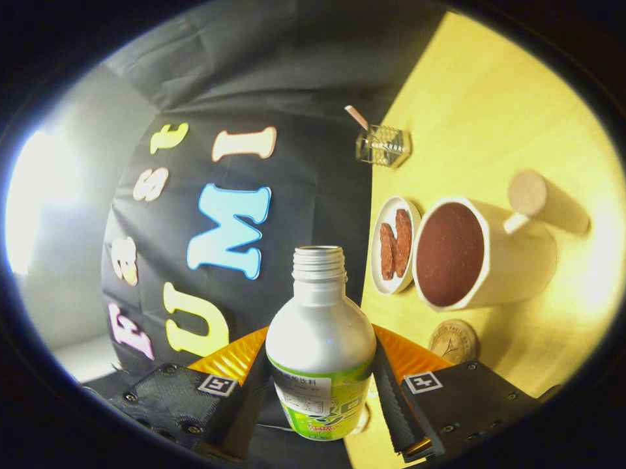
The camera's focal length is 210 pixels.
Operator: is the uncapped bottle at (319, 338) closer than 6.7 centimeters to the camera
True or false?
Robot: False.
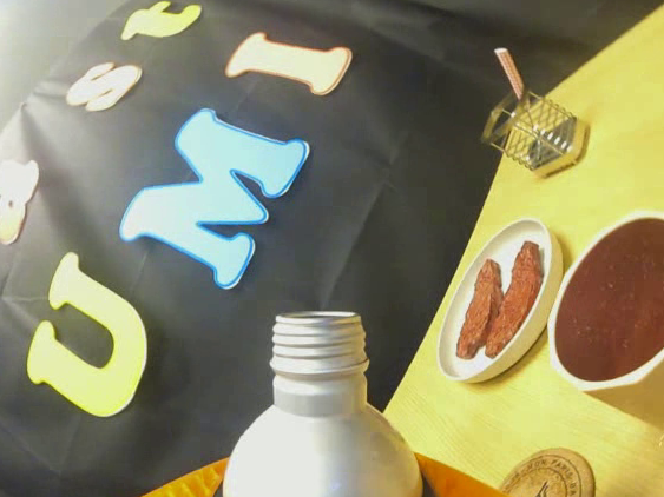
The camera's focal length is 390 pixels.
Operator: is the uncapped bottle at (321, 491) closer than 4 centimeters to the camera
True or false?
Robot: False.
